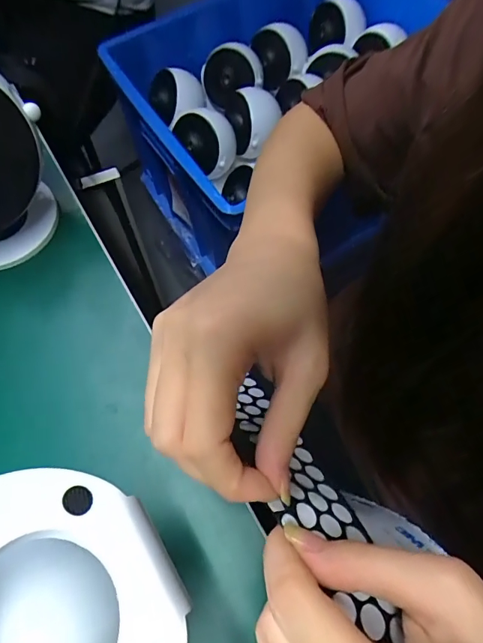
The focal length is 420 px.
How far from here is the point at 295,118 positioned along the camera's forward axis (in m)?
0.310

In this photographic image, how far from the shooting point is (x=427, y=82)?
230 millimetres

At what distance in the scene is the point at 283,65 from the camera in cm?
84.7

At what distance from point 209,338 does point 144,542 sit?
7.5cm

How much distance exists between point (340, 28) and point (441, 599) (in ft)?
3.052

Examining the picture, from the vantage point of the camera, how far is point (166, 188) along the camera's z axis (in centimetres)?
89.7

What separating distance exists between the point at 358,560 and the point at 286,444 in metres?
0.043

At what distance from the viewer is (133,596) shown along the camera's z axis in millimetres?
134

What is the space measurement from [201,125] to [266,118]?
118 mm

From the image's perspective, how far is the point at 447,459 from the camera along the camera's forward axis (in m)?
0.387

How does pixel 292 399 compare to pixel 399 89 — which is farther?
pixel 399 89

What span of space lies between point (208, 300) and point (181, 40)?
30.53 inches

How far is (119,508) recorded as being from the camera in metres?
0.148

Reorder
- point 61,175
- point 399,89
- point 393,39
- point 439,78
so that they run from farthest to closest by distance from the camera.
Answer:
point 393,39
point 61,175
point 399,89
point 439,78

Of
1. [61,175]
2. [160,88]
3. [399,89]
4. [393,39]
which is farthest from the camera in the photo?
[393,39]

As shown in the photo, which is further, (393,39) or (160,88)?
(393,39)

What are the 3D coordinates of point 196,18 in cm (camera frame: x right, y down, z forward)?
(-8.0, -53.2, 73.8)

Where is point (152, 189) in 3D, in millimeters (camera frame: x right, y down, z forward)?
(-189, -280, 895)

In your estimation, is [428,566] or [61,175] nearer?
[428,566]

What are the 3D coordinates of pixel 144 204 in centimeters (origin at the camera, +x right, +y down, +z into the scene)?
(-25.1, -30.1, 108.5)

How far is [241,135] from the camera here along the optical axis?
0.707 metres

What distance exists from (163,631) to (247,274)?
0.397 ft

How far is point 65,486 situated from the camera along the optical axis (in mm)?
142
